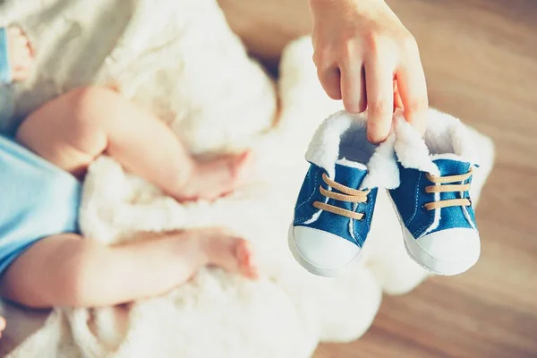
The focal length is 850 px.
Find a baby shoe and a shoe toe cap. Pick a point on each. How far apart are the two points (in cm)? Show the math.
Baby shoe: at (340, 193), depth: about 55.8 cm
Shoe toe cap: at (323, 250), depth: about 55.7 cm
Difference in the image plane: about 3.9 cm
Depth difference = 55.8 - 55.7 = 0.1 cm
Total distance = sqrt(difference in the image plane^2 + depth difference^2) = sqrt(3.9^2 + 0.1^2) = 3.9 cm
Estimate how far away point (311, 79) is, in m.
0.731
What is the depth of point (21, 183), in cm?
65.4
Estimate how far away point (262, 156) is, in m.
0.700
